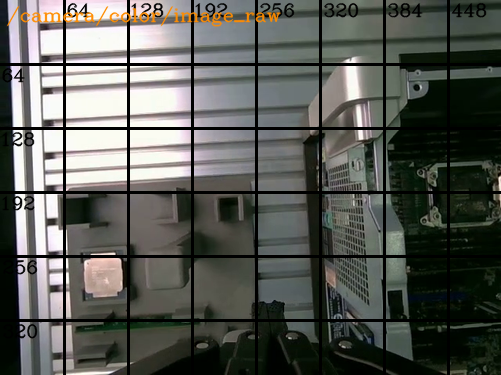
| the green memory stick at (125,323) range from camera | 14 in |
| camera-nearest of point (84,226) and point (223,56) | point (84,226) |
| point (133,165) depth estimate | 15 in |
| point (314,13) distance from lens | 15 in |
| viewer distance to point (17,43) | 15 in |
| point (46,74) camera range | 15 in |
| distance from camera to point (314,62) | 15 in |
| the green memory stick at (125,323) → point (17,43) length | 14 in |
